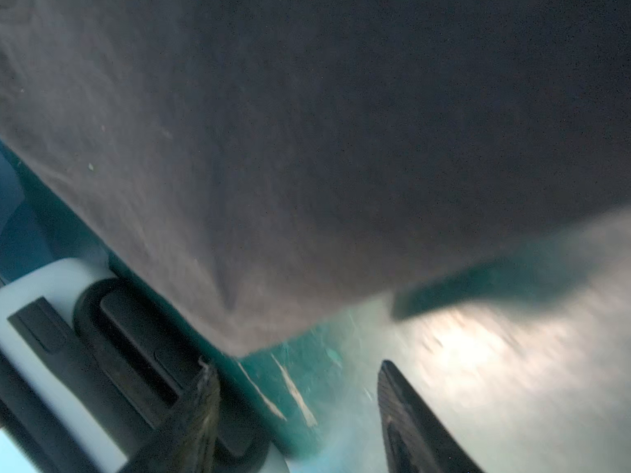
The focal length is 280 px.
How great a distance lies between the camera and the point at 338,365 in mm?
133

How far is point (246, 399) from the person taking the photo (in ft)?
0.746

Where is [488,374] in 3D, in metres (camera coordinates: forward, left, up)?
(0.091, -0.052, -0.039)

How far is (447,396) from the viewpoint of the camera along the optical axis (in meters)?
0.105

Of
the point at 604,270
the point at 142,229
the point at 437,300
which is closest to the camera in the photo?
the point at 604,270

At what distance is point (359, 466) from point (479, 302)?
0.490ft

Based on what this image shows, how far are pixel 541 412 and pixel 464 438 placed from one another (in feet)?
0.114

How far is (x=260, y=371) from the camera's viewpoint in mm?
186

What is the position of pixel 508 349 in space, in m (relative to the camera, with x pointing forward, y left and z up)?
(0.083, -0.053, -0.029)

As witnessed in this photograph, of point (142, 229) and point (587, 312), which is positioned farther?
point (142, 229)

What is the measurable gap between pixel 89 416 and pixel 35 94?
0.180 metres

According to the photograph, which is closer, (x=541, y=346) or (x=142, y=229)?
(x=541, y=346)

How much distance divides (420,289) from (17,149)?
7.59 inches

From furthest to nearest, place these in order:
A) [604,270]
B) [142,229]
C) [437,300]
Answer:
[142,229] > [437,300] > [604,270]

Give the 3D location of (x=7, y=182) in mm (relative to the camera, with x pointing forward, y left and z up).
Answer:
(286, 356, 58)

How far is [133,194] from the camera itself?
0.342 ft

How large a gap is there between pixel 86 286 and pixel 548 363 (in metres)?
0.281

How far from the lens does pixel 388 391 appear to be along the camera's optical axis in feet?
0.292

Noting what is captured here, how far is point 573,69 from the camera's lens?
48 mm

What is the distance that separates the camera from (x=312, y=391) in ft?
0.526

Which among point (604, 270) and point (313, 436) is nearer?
point (604, 270)

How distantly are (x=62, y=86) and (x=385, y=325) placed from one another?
14.7 centimetres

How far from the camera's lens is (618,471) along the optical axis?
8.6 centimetres
